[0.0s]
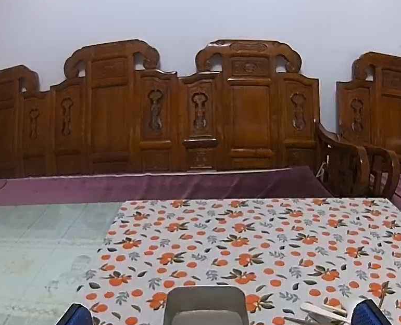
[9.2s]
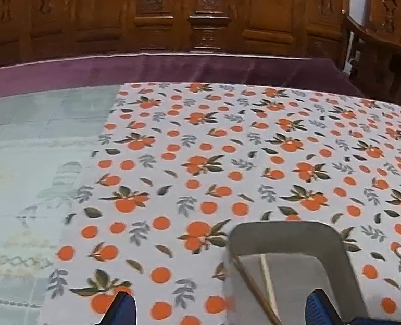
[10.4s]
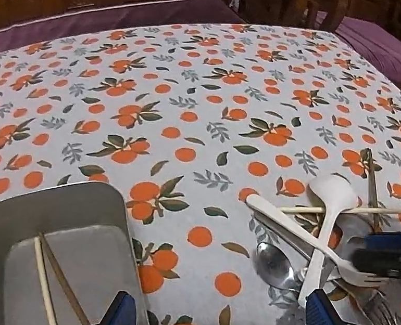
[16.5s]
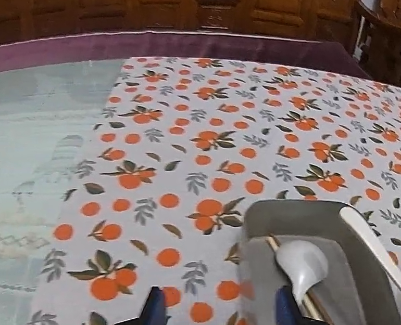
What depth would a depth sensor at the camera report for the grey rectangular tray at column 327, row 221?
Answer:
11.9 in.
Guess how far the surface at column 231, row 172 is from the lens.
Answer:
15.5 in.
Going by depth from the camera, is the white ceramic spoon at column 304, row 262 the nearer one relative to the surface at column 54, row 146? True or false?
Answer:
True.
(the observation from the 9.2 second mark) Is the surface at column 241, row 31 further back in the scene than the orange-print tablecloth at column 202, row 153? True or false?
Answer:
True.
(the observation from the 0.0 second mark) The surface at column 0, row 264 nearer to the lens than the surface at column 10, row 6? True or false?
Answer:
True.
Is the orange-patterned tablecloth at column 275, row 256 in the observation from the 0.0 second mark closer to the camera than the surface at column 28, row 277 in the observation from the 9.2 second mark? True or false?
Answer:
False.
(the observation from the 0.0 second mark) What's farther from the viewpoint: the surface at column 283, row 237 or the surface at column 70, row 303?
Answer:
The surface at column 283, row 237.
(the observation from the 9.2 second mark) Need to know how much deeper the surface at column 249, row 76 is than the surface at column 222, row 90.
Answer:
13.9 in.
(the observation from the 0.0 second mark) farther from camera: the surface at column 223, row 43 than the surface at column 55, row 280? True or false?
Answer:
True.
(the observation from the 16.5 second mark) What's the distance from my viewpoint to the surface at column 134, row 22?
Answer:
47.5 in.
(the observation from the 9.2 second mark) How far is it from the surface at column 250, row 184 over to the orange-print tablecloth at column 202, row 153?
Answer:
3.9 in.
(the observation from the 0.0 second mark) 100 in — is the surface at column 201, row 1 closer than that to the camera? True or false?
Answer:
True.
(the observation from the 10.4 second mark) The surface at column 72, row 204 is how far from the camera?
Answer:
9.5 in.
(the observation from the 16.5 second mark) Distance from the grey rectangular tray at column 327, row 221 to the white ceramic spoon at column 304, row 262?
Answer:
2.3 in.
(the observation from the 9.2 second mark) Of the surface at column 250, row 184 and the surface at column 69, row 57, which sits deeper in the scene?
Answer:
The surface at column 69, row 57.
